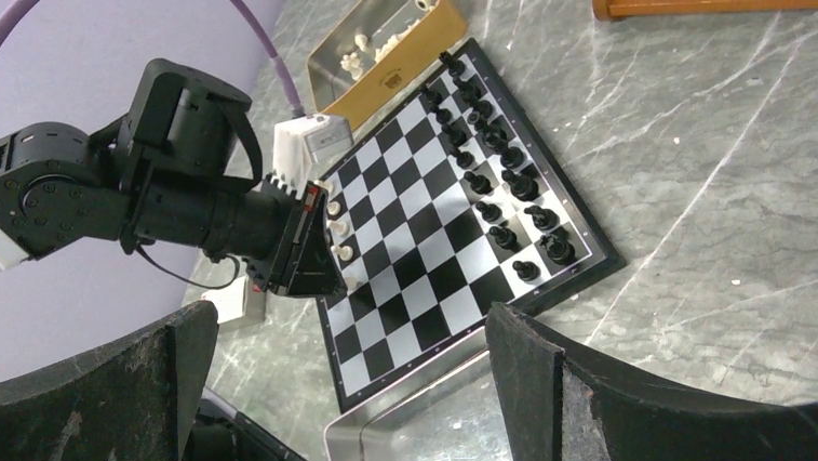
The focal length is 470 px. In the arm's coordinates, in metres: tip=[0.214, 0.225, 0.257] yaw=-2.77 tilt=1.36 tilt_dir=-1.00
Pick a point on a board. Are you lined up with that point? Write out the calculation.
Board: at (431, 233)
Going straight down, the gripper lands at: (602, 394)
Offset right in the image ≈ -0.117 m
Offset up in the image ≈ 0.153 m
Image right, in the arm's axes = (cos(yaw), sin(yaw)) = (cos(-2.77), sin(-2.77)) = (-0.932, -0.363)
Image up, in the arm's axes = (-sin(yaw), cos(yaw)) = (0.363, -0.932)
Move = offset right × image right + offset up × image up = -0.117 × (-0.932, -0.363) + 0.153 × (0.363, -0.932) = (0.165, -0.100) m
New position = tip + move = (0.214, 0.225) + (0.165, -0.100) = (0.379, 0.125) m
Length of the move = √(0.165² + (-0.100)²) = 0.193 m
Lined up (within 0.02 m)? 0.193 ≥ 0.02, so no
